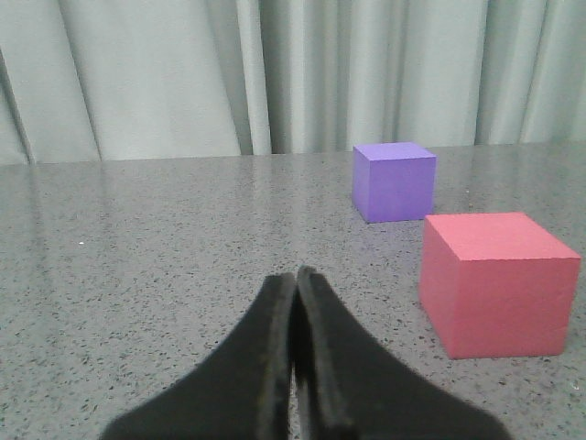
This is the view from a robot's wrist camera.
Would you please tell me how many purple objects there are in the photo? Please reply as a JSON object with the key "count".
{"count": 1}
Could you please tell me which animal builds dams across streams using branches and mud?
The beaver
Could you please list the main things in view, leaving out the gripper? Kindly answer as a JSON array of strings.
["pinkish-red block", "purple block", "speckled grey surface", "pale curtain-like backdrop"]
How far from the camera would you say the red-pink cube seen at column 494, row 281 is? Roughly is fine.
0.22 meters
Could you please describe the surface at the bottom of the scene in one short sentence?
It is a flat, speckled grey surface that looks like granite.
